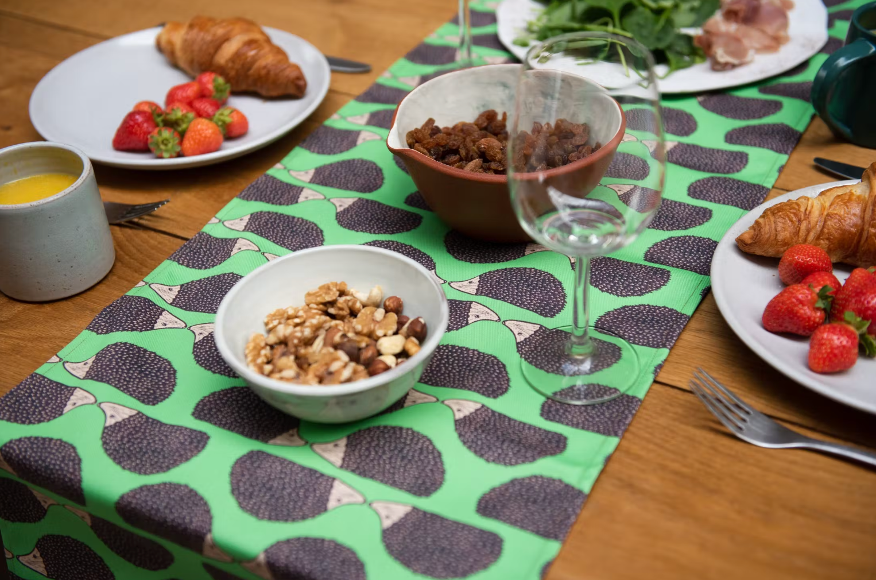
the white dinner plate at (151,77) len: 9.7 inches
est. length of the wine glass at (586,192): 8.3 inches
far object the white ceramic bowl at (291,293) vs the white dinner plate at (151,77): the white dinner plate
